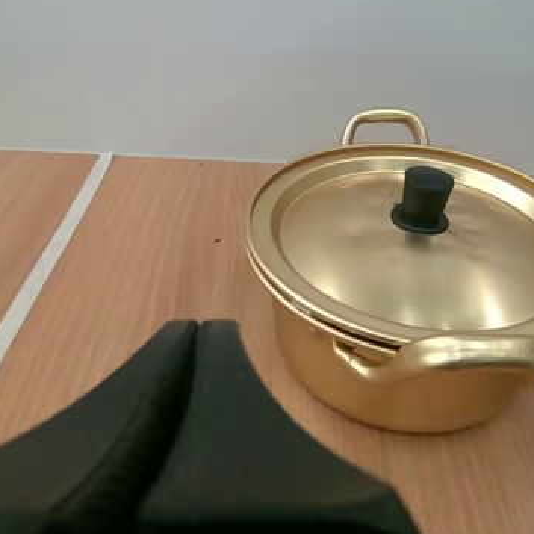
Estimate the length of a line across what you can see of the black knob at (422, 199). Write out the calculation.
Actual size ≈ 3.1 cm
Edge pixels: (419, 231), (426, 167)
Apparent size = √((426 − 419)² + (231 − 167)²) = 64 px
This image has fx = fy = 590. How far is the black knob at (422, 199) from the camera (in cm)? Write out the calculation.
Depth = focal length × actual size / apparent size = 590 × 3.1 / 64 = 28.6 cm
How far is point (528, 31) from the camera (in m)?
0.435
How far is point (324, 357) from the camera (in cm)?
25.2
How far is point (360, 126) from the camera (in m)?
0.482
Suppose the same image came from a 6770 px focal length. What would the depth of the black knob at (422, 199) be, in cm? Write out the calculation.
Depth = focal length × actual size / apparent size = 6770 × 3.1 / 64 = 327.9 cm
